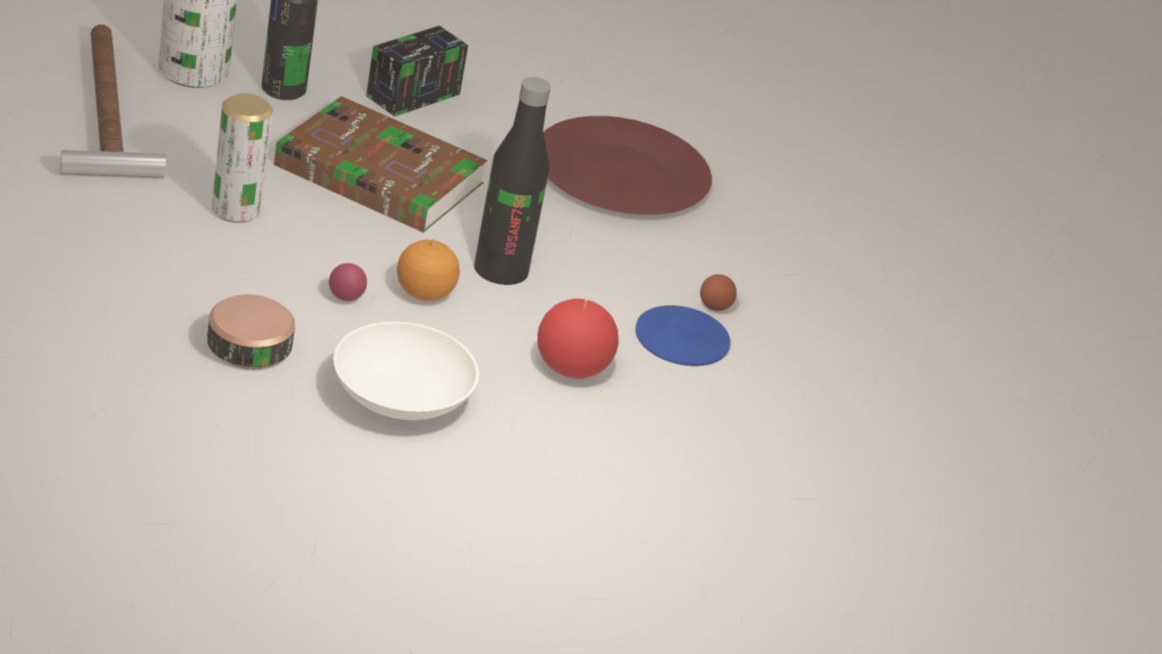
Input: quick q: point (18, 500) farther from cam than the ball near (718, 292)? Answer yes or no.
Output: no
Input: quick q: the bowl near (405, 370) farther from cam than point (364, 77)? Answer yes or no.
Output: no
Input: How far is the can near (251, 331) from the bottle near (516, 192)?
Output: about 0.32 meters
